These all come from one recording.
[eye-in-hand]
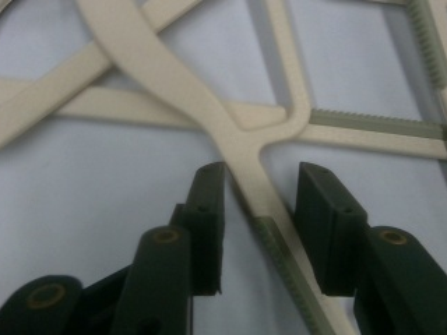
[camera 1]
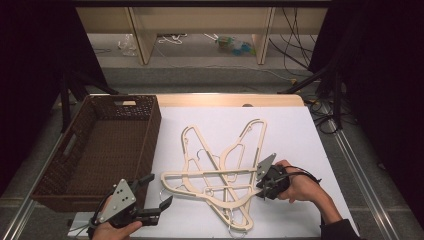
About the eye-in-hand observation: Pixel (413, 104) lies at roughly 0.112 meters from the camera.
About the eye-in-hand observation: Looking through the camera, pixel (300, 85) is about 0.114 meters away.
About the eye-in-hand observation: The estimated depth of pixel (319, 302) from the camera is 0.093 meters.
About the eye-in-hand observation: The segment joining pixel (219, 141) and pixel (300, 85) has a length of 0.037 meters.
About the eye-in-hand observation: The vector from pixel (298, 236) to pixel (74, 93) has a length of 0.093 meters.
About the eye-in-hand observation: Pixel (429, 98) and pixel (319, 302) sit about 0.085 meters from each other.
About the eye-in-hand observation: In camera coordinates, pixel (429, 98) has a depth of 0.112 meters.
